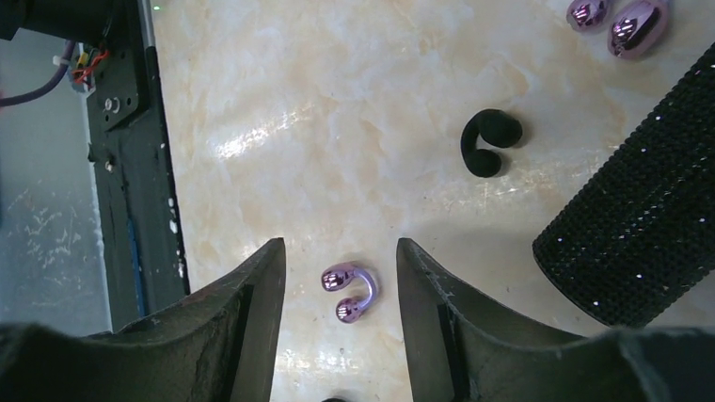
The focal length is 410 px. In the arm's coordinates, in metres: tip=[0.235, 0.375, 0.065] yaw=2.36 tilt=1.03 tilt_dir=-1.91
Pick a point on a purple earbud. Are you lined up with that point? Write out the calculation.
Purple earbud: at (641, 19)
Where the gripper would land if it went straight down: (405, 236)
Gap right in the image ~ 0.090 m
Gap up in the image ~ 0.074 m
Image right, in the arm's axes = (cos(yaw), sin(yaw)) = (cos(2.36), sin(2.36)) = (-0.710, 0.704)
Image up, in the arm's axes = (-sin(yaw), cos(yaw)) = (-0.704, -0.710)
Move = gap right * image right + gap up * image up = 0.090 * (-0.710, 0.704) + 0.074 * (-0.704, -0.710) = (-0.116, 0.011) m
Target = tip + move = (0.235, 0.375) + (-0.116, 0.011) = (0.119, 0.386) m
Length of the move = sqrt((-0.116)**2 + 0.011**2) = 0.117 m
Lined up (within 0.02 m)? 0.117 >= 0.02, so no
